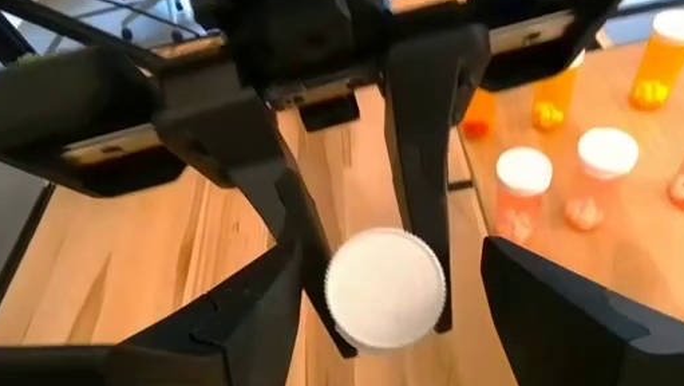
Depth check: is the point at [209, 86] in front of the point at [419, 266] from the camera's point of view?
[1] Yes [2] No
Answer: 2
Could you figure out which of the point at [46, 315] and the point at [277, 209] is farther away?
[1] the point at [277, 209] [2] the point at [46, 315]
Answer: 2
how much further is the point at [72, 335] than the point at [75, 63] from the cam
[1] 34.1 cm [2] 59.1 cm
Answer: 1
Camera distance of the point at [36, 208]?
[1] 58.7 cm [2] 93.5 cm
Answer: 1
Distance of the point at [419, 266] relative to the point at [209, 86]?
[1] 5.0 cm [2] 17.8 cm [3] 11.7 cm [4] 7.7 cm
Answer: 4
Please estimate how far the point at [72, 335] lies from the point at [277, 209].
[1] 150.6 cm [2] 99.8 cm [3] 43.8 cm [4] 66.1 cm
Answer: 3
